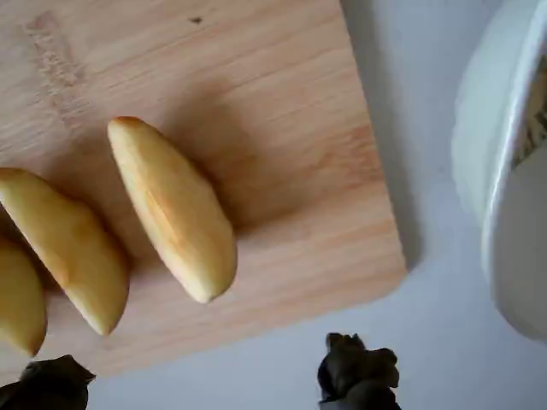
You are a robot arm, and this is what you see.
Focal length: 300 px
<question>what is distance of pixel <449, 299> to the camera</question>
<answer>The depth is 7.1in.</answer>
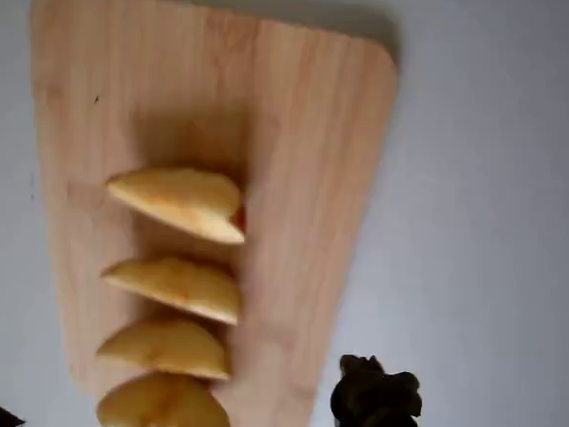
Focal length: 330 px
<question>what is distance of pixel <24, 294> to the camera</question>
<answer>The depth is 9.5in.</answer>
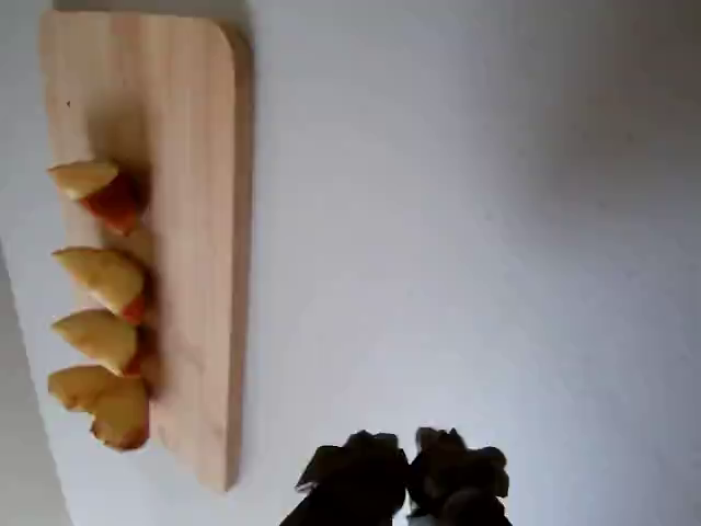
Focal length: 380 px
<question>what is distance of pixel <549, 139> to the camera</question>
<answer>The depth is 3.8in.</answer>
